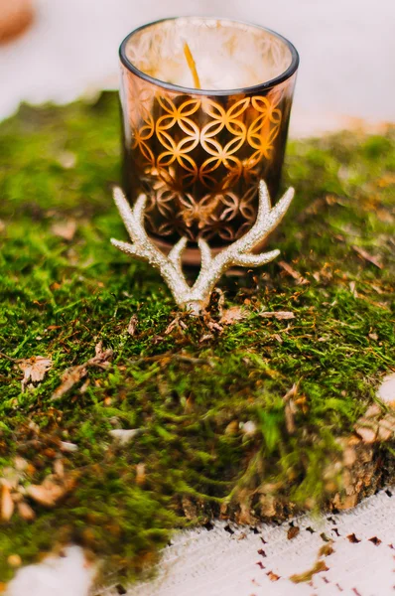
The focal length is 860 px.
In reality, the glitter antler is 5.7 cm wide.
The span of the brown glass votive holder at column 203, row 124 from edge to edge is 6.0 cm.
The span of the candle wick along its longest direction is 1.9 cm.
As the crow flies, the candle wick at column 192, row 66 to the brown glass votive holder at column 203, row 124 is 4.2 cm.
